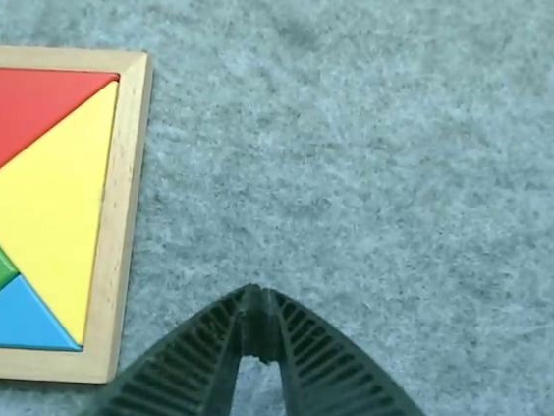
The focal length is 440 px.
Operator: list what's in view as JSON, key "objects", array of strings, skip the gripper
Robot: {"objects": ["wooden frame", "red piece", "yellow triangle", "green piece", "blue piece"]}
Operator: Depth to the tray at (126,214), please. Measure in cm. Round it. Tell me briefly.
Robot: The camera is separated from the tray at (126,214) by 16 centimeters.
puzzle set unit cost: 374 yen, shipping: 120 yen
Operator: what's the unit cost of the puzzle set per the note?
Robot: The puzzle set's unit cost is 374 yen.
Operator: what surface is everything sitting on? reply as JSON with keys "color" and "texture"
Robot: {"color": "grey-blue", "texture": "mottled, felt-like"}
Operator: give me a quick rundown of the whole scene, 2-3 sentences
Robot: A wooden-framed puzzle with brightly colored geometric pieces sits at the left, partly cut off by the edge of the photo. The rest of the mottled grey-blue surface is clear. Dark ribbed gripper fingers come in from the bottom.
